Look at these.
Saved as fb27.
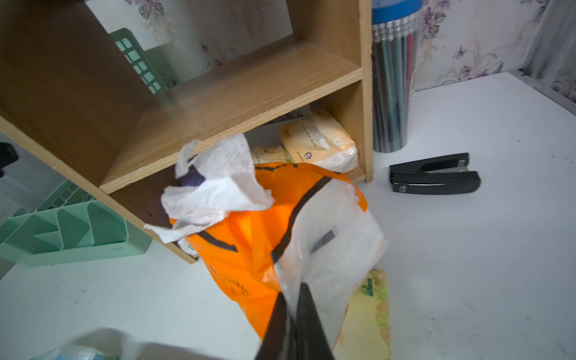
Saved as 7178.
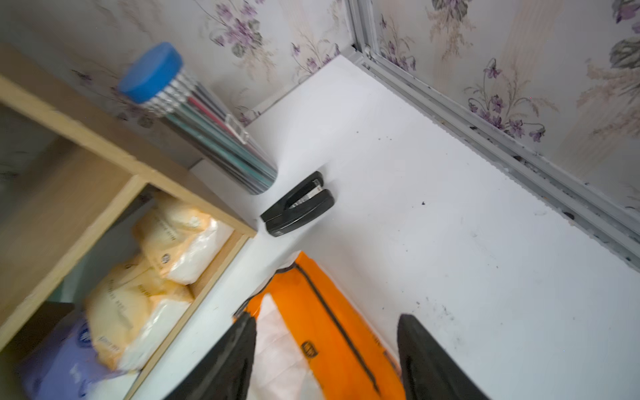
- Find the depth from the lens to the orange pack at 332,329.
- Looks like 18 cm.
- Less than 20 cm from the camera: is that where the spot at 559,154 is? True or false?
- false
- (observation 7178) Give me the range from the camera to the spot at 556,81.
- Its depth is about 24 cm.
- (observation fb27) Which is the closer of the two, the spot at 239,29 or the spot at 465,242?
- The spot at 465,242, I think.
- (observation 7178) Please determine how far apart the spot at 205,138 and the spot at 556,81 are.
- It comes to 40 cm.
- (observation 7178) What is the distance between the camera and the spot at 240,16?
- Somewhere near 39 cm.
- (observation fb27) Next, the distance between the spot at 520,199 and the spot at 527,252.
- Estimated: 7 cm.
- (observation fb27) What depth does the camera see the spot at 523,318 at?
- Roughly 18 cm.
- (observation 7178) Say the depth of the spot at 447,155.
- About 29 cm.
